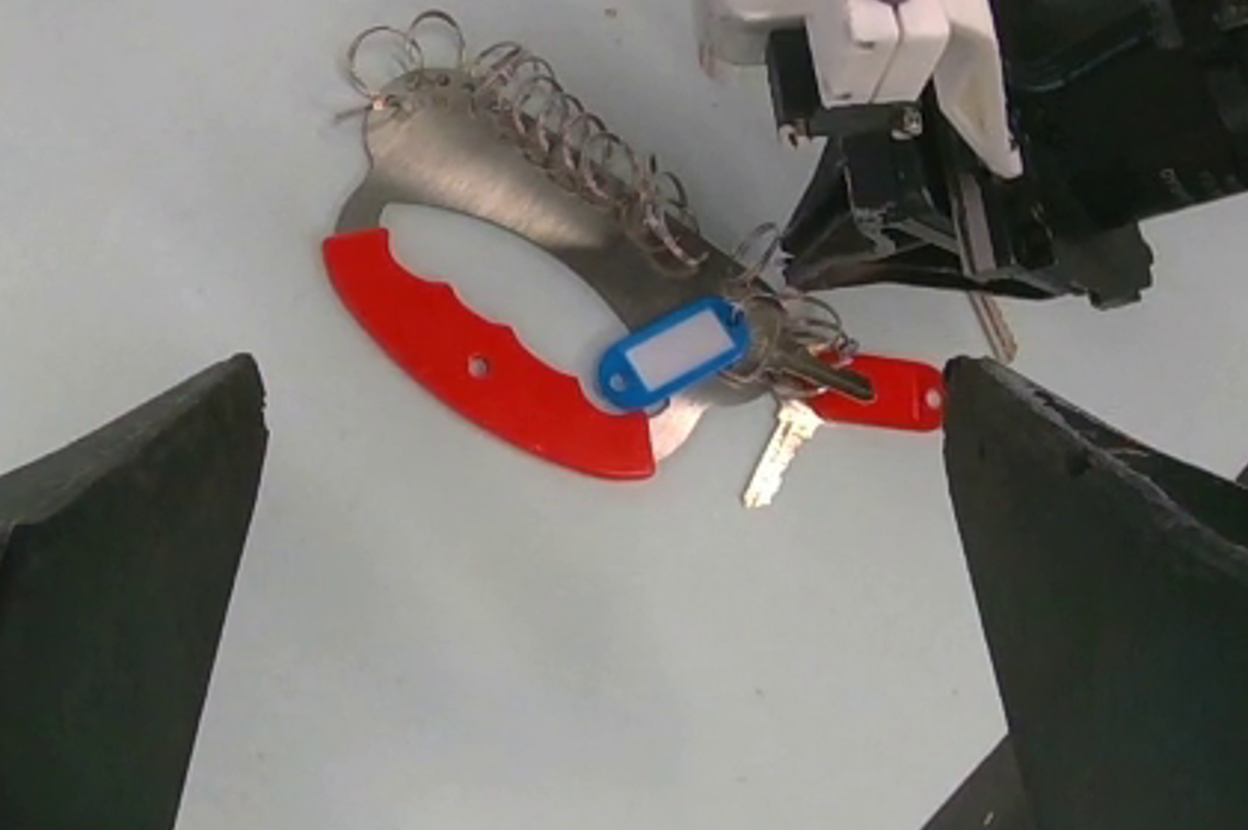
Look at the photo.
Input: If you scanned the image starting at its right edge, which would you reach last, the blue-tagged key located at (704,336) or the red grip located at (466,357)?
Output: the red grip
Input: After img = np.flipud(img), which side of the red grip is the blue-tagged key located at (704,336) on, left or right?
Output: right
